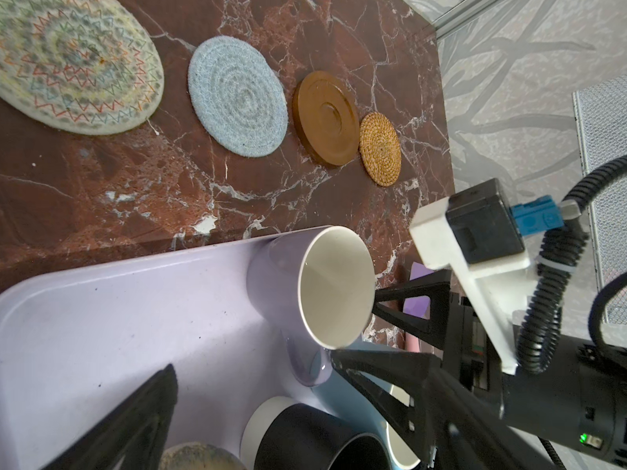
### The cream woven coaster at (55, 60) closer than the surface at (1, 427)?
No.

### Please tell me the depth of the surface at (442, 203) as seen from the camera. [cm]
15.5 centimetres from the camera.

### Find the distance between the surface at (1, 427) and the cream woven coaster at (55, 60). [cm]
Around 20.7 centimetres, point to point.

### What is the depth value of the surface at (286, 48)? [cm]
I'd estimate 30.5 centimetres.

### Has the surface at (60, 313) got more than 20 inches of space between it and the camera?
No.

